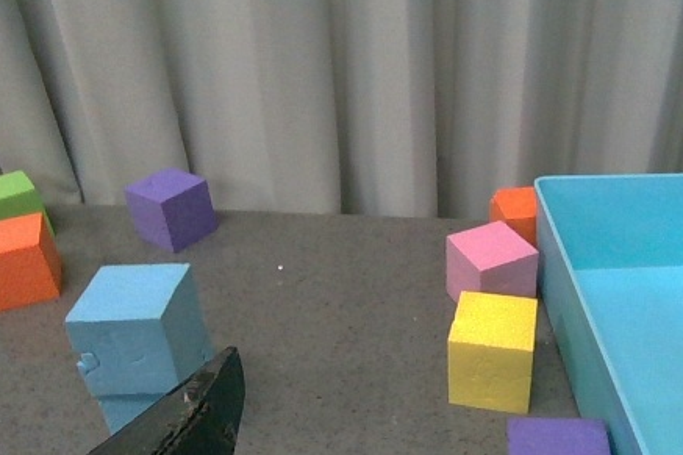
Estimate the camera's range to the yellow cube at <491, 338>.

approximately 43.6 centimeters

Say whether the arm needs to shift left or right to align with the yellow cube at <491, 338>.

right

